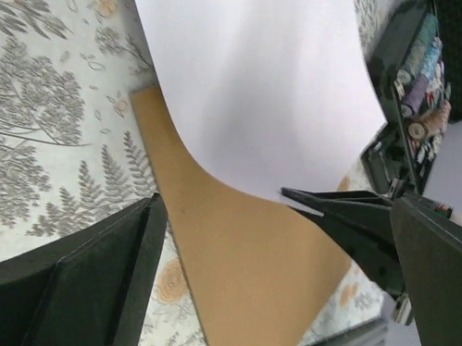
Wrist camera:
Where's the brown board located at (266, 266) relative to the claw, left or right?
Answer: left
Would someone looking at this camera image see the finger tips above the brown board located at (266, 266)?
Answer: yes
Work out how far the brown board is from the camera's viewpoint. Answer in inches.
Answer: 17.8 inches
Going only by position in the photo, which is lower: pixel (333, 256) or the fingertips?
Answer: pixel (333, 256)
